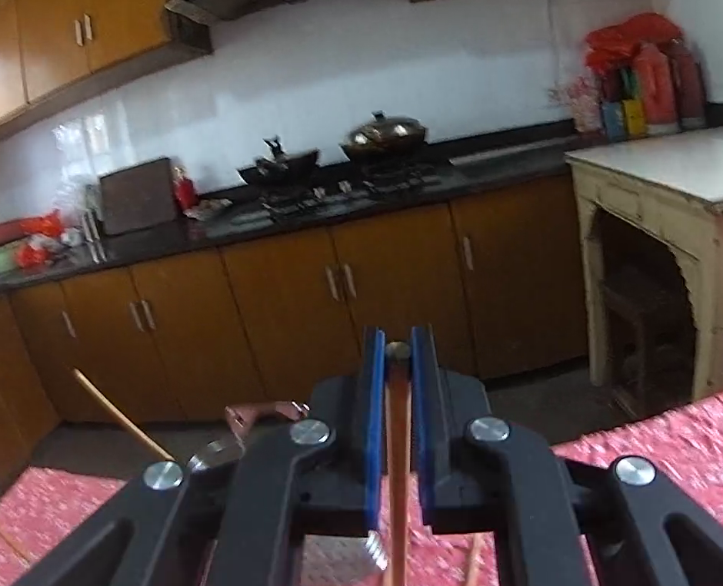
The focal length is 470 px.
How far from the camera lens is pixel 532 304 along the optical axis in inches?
59.30

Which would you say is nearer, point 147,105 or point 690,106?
point 690,106

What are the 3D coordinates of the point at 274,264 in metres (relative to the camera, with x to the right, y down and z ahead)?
(-0.282, -0.088, 1.510)

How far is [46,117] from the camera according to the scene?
6.266ft

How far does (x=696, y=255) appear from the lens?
66.3 cm

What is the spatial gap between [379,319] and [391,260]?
0.206 m

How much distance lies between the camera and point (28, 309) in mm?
1684

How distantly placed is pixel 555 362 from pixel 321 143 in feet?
4.194

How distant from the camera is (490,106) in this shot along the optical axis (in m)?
1.803

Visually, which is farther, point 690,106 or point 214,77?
point 214,77

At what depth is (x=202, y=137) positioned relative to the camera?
193.7 centimetres

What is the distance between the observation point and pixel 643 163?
3.003 feet

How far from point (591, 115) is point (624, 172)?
96.8 centimetres

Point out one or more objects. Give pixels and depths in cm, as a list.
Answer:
- perforated metal holder (342,565): 37.4 cm

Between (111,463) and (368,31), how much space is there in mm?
2047

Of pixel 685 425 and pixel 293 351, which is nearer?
pixel 685 425

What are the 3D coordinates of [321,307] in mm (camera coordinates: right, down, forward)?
(-132, 49, 1552)

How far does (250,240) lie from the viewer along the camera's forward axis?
4.880 ft
